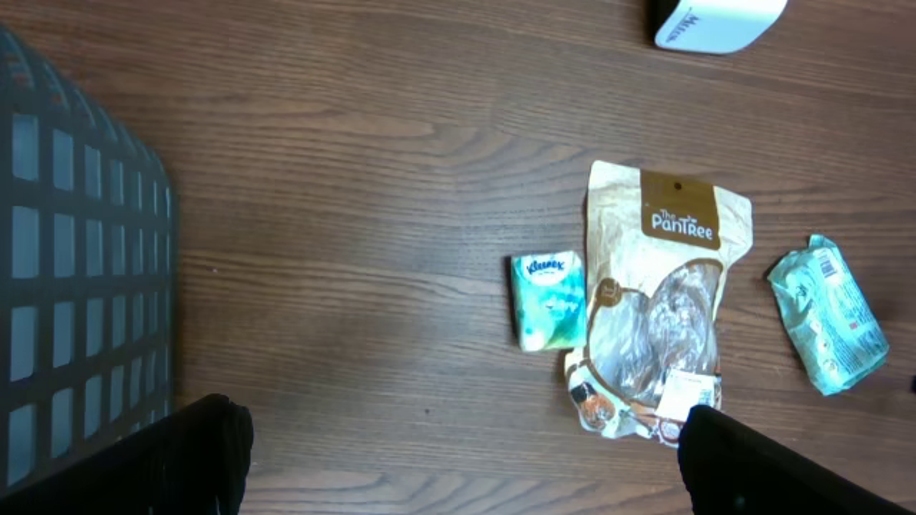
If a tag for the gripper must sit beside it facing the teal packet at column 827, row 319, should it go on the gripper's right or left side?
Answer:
right
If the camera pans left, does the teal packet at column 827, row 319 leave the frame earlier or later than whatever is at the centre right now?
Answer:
earlier
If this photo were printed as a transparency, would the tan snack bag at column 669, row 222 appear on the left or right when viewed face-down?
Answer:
left
